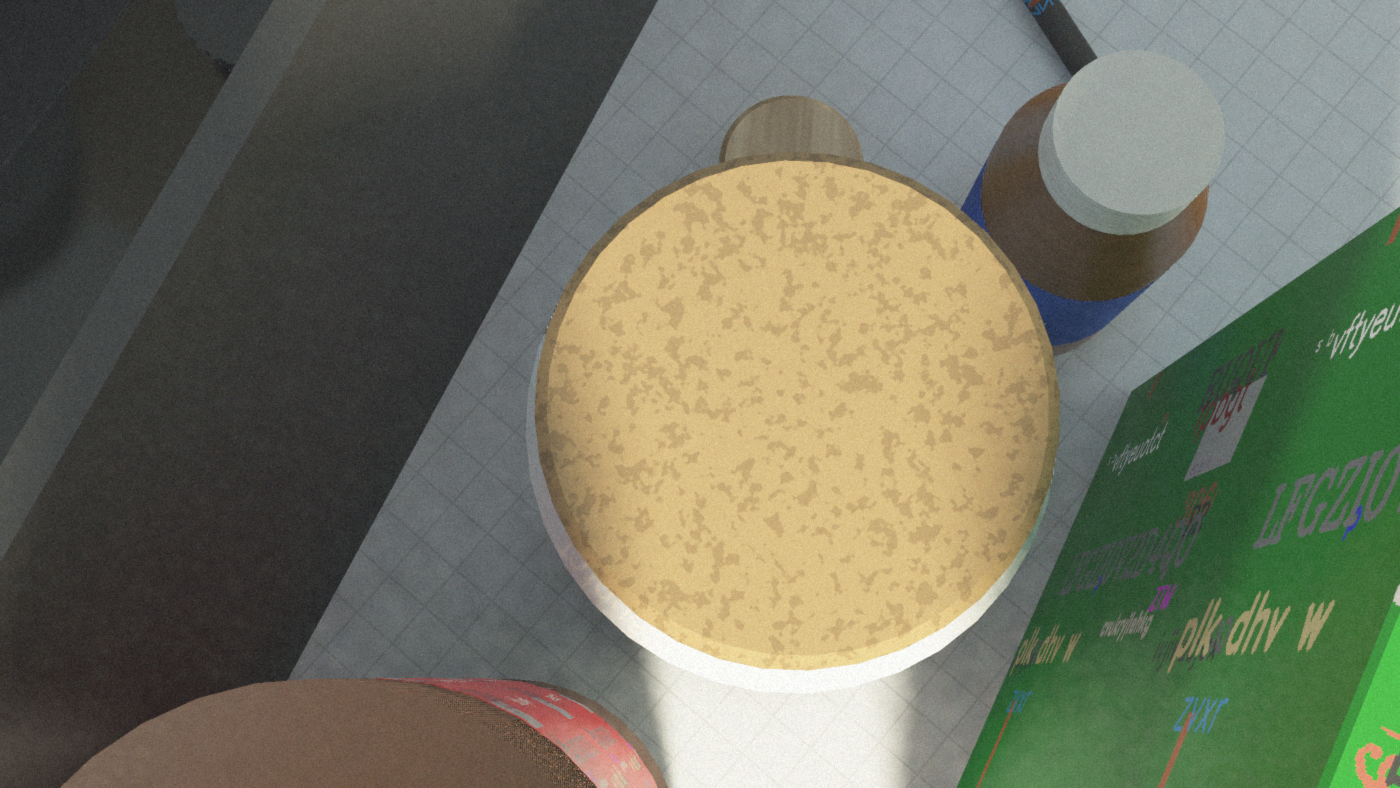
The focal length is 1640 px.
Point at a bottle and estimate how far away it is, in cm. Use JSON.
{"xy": [1101, 187], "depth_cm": 28.4}
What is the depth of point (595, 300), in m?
0.237
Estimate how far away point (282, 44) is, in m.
0.214
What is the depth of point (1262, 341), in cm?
27.3
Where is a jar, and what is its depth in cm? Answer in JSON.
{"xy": [793, 422], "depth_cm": 23.4}
